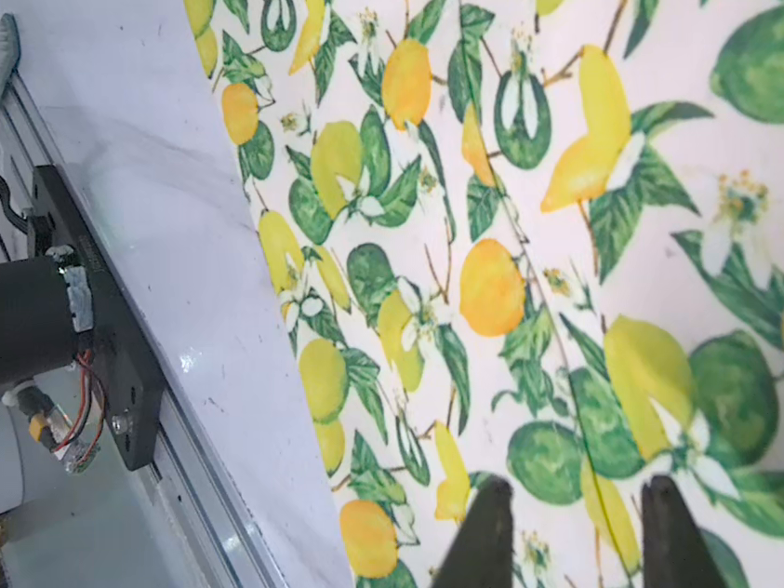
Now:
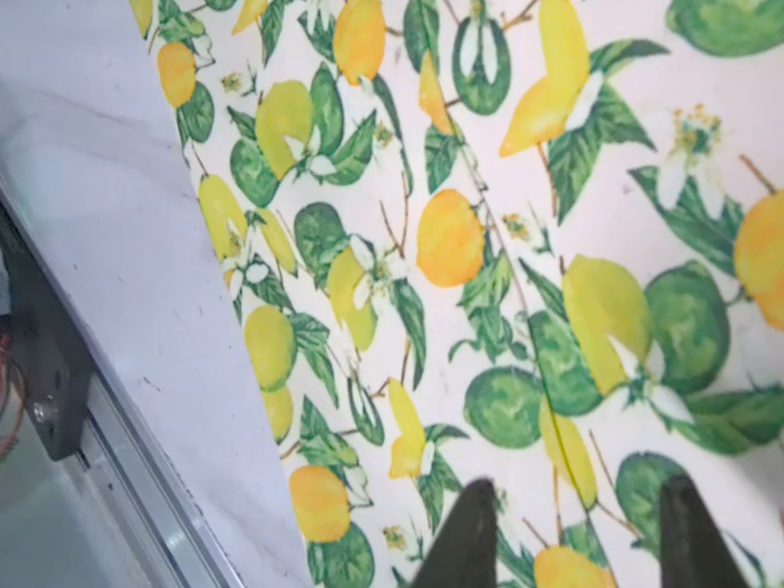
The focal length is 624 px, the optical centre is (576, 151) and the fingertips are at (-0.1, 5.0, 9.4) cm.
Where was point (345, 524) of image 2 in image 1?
[392, 561]
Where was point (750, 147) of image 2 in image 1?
out of view
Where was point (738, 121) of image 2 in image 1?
out of view
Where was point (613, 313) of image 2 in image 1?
[656, 376]
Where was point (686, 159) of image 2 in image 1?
[732, 226]
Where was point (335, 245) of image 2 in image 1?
[384, 286]
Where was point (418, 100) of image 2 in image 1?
[460, 149]
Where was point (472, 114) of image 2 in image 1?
[513, 167]
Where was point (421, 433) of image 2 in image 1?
[466, 478]
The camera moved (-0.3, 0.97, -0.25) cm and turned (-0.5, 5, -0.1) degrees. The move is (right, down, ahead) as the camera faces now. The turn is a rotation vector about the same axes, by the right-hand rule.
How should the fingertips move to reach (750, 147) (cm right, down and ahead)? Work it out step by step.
In image 1: out of view, so can't triangulate
Estimated depth: about 10.8 cm
Right of the camera = (x - centre x) * depth / focal length = (750 - 576) * 10.8 / 624 = 3.0 cm
Down from the camera = (y - centre y) * depth / focal length = (147 - 151) * 10.8 / 624 = -0.1 cm
From the fingertips = (right, down, depth) - fingertips = (3.0, -0.1, 10.8) - (-0.1, 5.0, 9.4) = (3.1, -5.1, 1.4) cm
Would the fingertips close on that exact spot? no
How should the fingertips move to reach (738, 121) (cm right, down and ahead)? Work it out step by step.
In image 1: out of view, so can't triangulate
Estimated depth: about 10.8 cm
Right of the camera = (x - centre x) * depth / focal length = (738 - 576) * 10.8 / 624 = 2.8 cm
Down from the camera = (y - centre y) * depth / focal length = (121 - 151) * 10.8 / 624 = -0.5 cm
From the fingertips = (right, down, depth) - fingertips = (2.8, -0.5, 10.8) - (-0.1, 5.0, 9.4) = (2.9, -5.5, 1.4) cm
Would the fingertips close on that exact spot? no
